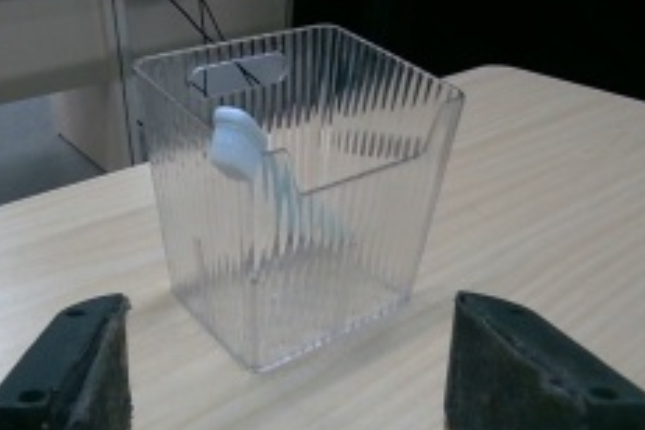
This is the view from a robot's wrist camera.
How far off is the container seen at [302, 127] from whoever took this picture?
32 cm
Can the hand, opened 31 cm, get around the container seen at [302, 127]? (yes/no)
Yes
